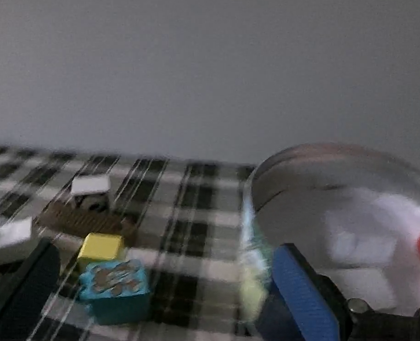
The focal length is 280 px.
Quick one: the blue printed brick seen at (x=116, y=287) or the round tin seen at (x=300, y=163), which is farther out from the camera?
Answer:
The round tin
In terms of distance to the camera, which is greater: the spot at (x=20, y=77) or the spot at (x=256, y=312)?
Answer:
The spot at (x=20, y=77)
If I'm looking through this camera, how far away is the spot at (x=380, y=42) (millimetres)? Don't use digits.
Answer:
Two hundred ninety-five millimetres
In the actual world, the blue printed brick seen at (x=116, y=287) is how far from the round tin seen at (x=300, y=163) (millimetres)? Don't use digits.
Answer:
Two hundred twenty-one millimetres
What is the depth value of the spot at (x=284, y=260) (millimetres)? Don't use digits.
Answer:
One hundred five millimetres
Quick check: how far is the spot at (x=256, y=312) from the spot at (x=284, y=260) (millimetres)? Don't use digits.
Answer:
Eighty-one millimetres
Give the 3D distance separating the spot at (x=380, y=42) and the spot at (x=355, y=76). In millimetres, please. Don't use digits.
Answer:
Sixty-three millimetres
